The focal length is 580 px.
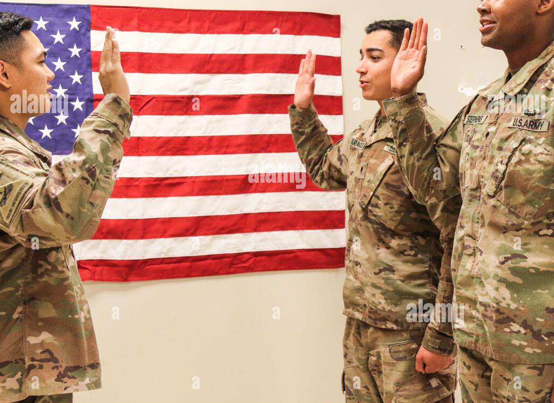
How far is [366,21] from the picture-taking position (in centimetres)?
293

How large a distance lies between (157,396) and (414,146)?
1744 mm

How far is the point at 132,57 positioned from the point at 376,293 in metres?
1.54

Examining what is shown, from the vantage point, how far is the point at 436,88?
3.05 meters

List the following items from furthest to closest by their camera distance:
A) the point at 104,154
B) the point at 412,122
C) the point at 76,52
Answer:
the point at 76,52 → the point at 412,122 → the point at 104,154

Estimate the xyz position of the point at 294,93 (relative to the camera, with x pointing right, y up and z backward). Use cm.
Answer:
(8, 48, -258)

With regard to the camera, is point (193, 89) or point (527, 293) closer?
point (527, 293)

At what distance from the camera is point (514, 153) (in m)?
1.48

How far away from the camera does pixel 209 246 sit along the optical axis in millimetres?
2782

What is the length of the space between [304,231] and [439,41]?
1225 millimetres

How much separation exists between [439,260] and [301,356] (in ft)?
3.76

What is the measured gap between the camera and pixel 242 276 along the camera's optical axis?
2.85 m

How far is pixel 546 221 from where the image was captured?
1.43 metres

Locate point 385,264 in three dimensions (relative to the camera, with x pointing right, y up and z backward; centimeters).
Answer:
(38, -22, -202)

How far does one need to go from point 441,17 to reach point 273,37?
909 mm

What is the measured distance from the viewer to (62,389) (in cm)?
150

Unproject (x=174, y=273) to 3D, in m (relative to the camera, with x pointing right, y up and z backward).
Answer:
(-0.48, -0.34, -2.75)

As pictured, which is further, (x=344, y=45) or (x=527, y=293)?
(x=344, y=45)

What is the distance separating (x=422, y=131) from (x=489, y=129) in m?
0.26

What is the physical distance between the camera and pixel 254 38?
2805 millimetres

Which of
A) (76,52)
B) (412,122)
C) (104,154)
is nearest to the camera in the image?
(104,154)

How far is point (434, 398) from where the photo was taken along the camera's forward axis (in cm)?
197
